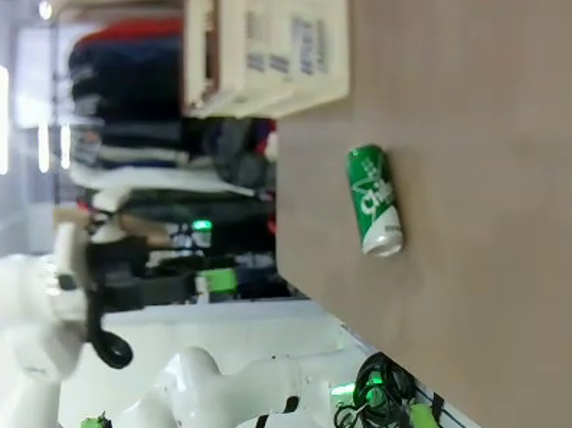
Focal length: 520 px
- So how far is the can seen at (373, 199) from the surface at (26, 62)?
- roughly 128.1 inches
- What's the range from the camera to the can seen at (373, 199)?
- roughly 24.9 inches
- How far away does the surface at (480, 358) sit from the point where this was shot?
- roughly 19.1 inches
